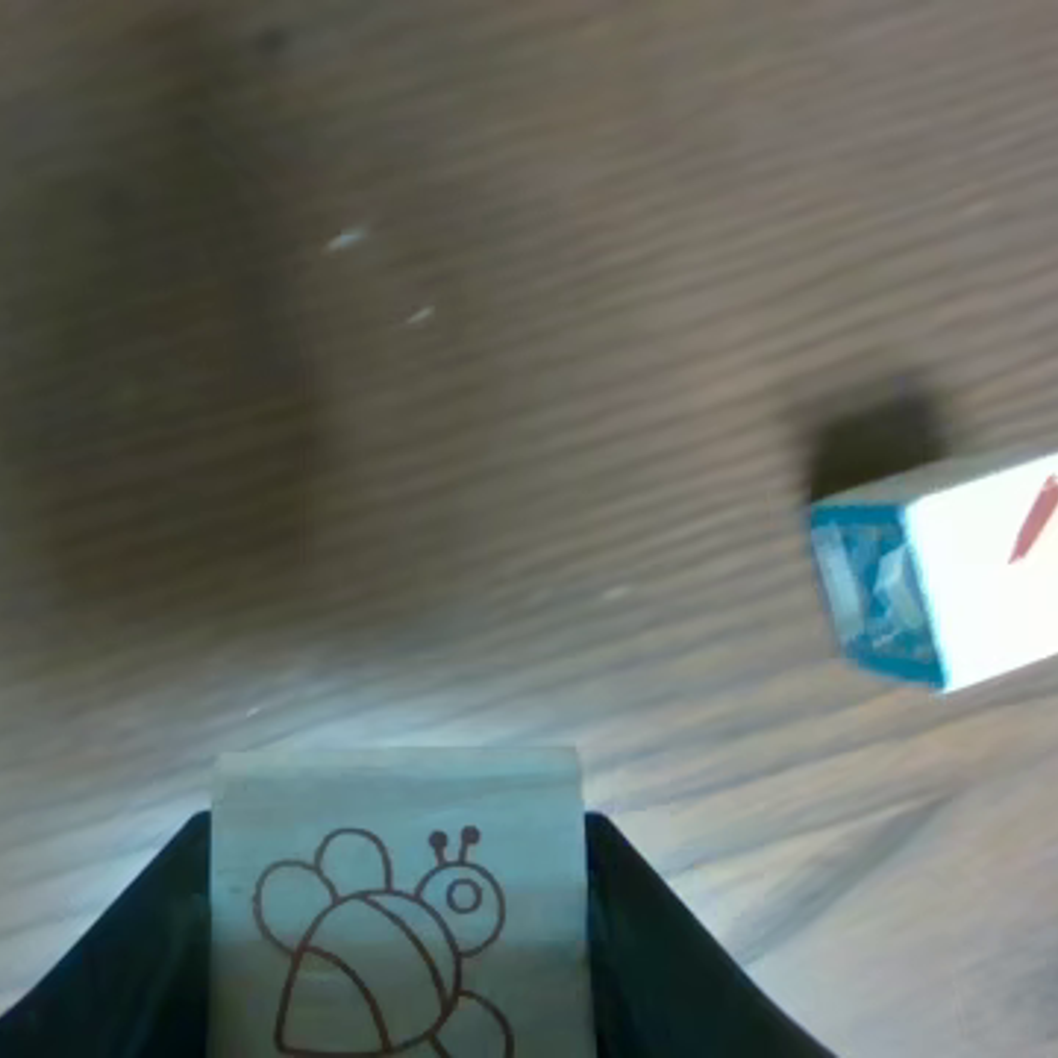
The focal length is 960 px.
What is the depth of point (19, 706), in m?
0.155
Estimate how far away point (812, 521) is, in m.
0.171
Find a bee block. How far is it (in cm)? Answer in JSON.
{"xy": [971, 568], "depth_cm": 14.5}
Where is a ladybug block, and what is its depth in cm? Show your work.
Pixel: (377, 941)
Edges: (278, 946), (492, 941)
Span in the image = √((492 − 278)² + (946 − 941)²) = 214 px
True span ≈ 1.7 cm
Distance = focal length × true span / span in the image = 960 × 1.7 / 214 = 7.6 cm
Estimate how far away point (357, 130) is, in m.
0.162
